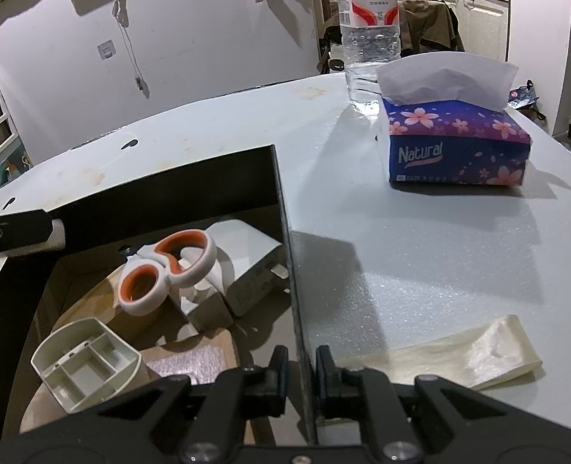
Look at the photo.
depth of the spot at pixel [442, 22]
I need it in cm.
81.7
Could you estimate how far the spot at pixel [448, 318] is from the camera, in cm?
16.6
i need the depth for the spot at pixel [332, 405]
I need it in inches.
3.2
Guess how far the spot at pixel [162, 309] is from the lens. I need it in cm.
20.0
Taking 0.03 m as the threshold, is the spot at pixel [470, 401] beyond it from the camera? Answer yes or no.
yes
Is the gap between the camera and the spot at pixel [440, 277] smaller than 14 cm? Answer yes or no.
no
